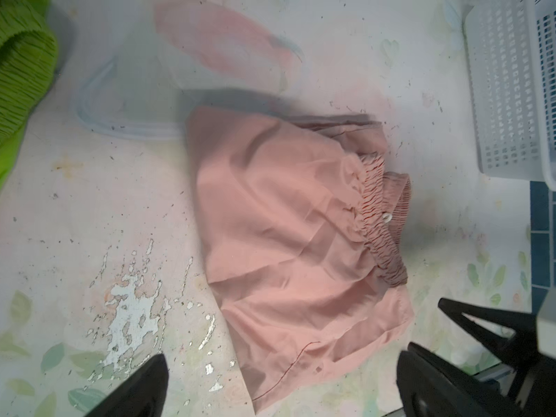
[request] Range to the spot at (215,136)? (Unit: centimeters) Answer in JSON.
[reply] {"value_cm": 24.6}
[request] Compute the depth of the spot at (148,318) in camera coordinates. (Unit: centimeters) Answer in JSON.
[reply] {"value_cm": 25.6}
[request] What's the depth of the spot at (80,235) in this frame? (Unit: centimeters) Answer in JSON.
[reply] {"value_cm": 24.0}
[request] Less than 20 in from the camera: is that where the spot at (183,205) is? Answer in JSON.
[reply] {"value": true}
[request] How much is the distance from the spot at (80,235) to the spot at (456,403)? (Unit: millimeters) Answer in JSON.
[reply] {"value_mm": 310}
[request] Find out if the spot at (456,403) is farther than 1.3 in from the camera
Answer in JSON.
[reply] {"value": true}
